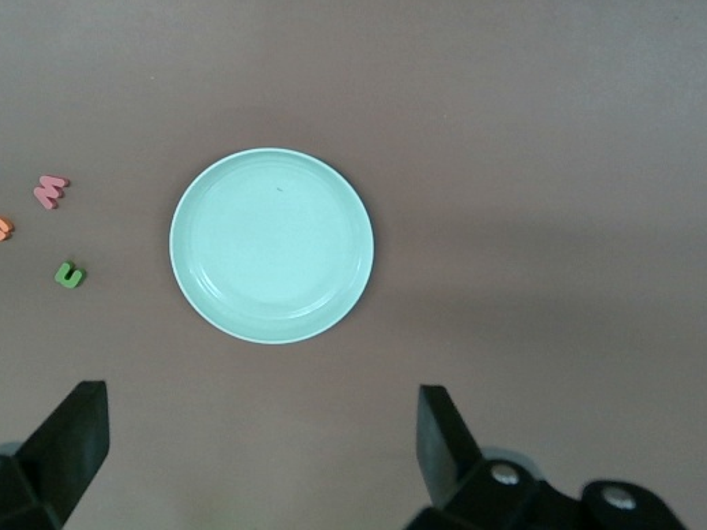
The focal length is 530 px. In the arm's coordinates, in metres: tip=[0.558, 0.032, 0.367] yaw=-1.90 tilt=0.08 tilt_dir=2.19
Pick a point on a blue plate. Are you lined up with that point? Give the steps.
Blue plate: pixel (273, 243)
Spot straight below the gripper: (305, 197)
Offset right in the picture ~ -0.033 m
Offset up in the picture ~ -0.048 m
Picture right, in the arm's axes = (cos(yaw), sin(yaw)) = (cos(-1.90), sin(-1.90)) = (-0.323, -0.946)
Picture up, in the arm's axes = (-sin(yaw), cos(yaw)) = (0.946, -0.323)
Move = offset right * picture right + offset up * picture up = -0.033 * (-0.323, -0.946) + (-0.048) * (0.946, -0.323) = (-0.035, 0.047) m
Target = tip + move = (0.558, 0.032) + (-0.035, 0.047) = (0.523, 0.079) m
Length of the move = sqrt((-0.035)**2 + 0.047**2) = 0.059 m
Lined up (within 0.02 m)? 0.059 >= 0.02, so no
